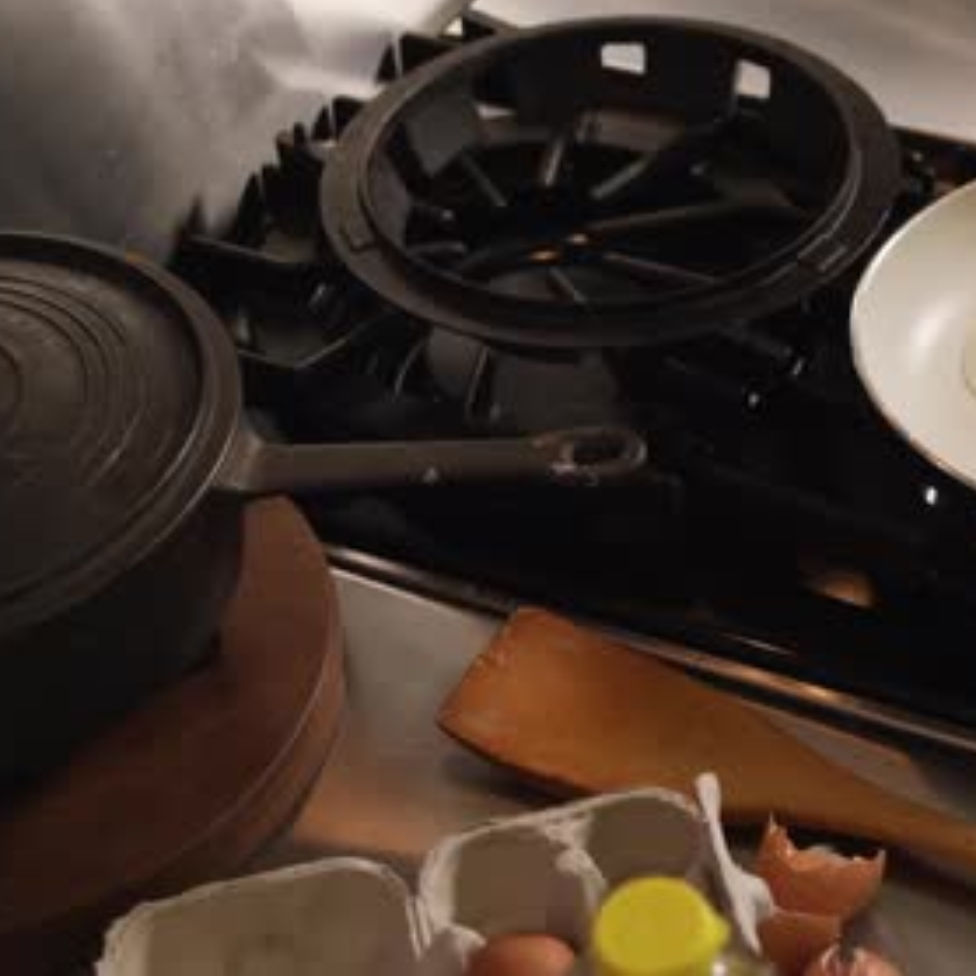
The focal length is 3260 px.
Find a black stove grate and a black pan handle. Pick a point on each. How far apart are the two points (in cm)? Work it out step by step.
Black stove grate: at (890, 526), depth: about 125.0 cm
Black pan handle: at (435, 463), depth: about 115.2 cm
Gap in the image plane: about 16.3 cm
Depth gap = 125.0 - 115.2 = 9.8 cm
Total distance = sqrt(gap in the image plane^2 + depth gap^2) = sqrt(16.3^2 + 9.8^2) = 19.0 cm
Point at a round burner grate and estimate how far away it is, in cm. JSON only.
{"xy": [606, 187], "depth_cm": 145.3}
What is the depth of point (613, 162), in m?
1.482
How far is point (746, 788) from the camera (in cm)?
118.7
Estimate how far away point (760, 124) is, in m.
1.479
